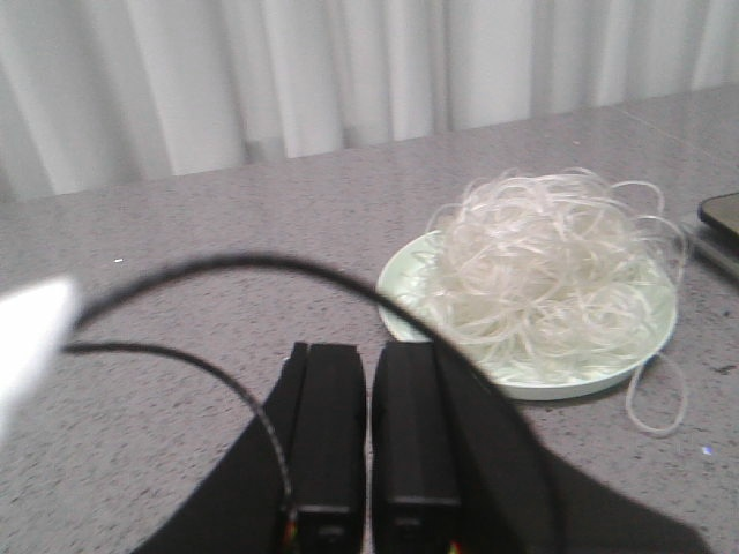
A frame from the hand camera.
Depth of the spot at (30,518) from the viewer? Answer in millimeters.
280
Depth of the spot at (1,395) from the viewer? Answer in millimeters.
361
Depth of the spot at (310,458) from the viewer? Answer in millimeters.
79
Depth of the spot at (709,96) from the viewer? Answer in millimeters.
697
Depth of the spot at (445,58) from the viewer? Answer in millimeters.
683
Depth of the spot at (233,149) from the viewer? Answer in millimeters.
660
